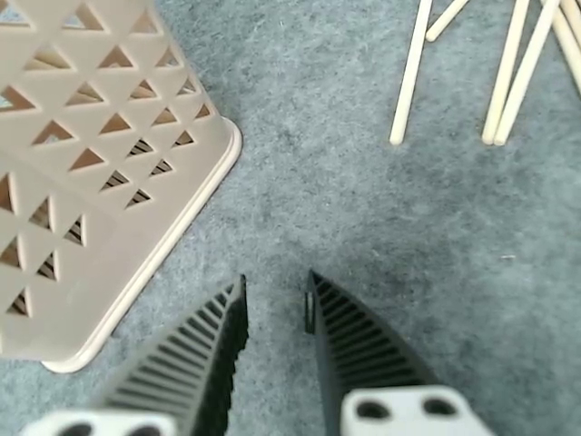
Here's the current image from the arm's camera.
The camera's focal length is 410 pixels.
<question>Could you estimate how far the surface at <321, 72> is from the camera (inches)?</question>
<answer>7.8</answer>
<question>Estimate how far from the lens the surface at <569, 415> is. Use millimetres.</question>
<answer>124</answer>
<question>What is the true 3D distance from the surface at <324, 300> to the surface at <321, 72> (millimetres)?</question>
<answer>126</answer>
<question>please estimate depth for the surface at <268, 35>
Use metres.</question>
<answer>0.217</answer>
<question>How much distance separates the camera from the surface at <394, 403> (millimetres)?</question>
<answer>71</answer>
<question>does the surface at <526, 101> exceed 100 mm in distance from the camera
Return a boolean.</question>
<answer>true</answer>
